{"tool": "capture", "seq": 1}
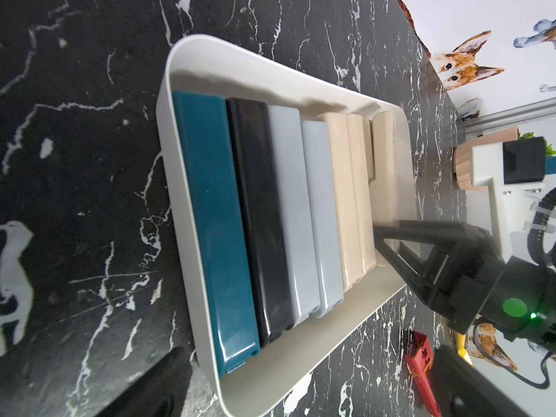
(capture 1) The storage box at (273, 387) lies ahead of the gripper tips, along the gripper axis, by 28 mm.
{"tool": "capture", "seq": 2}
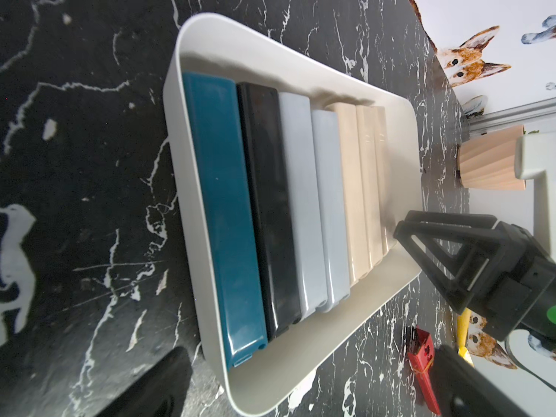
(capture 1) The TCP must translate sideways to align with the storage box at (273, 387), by 24 mm left.
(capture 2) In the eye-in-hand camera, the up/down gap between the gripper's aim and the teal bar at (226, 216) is 35 mm up.
